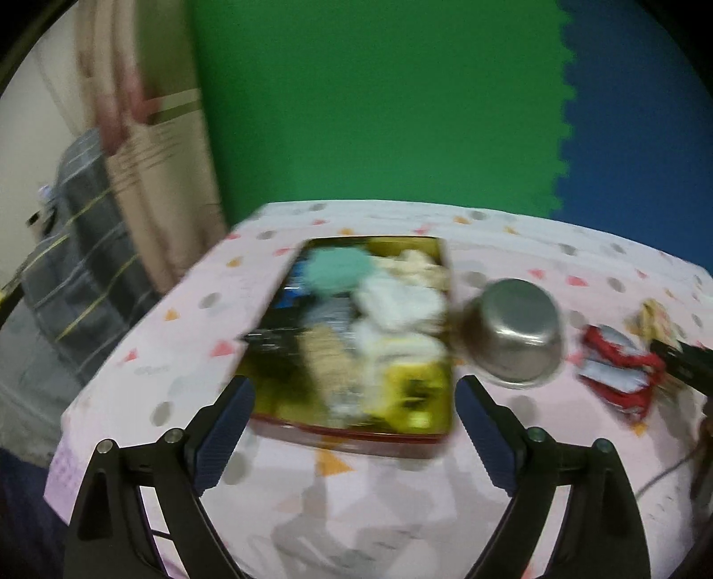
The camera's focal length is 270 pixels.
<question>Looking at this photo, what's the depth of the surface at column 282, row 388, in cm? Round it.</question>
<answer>Estimated at 24 centimeters.</answer>
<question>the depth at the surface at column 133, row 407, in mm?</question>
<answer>It's roughly 225 millimeters from the lens.</answer>
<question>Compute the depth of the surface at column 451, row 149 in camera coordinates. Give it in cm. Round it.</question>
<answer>Roughly 41 centimeters from the viewpoint.</answer>
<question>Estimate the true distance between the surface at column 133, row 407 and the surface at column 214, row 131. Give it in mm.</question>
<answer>They're about 637 millimeters apart.</answer>
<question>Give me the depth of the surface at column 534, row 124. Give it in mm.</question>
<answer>Its depth is about 317 millimeters.</answer>
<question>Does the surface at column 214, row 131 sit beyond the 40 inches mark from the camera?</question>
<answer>No.</answer>
